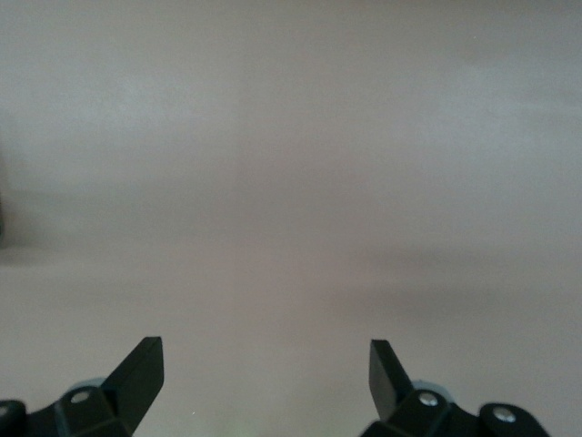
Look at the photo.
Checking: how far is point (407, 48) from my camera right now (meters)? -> Around 0.533 meters.
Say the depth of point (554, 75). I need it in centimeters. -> The camera is 54.4 centimeters from point (554, 75).
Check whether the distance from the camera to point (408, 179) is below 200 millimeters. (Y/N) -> N
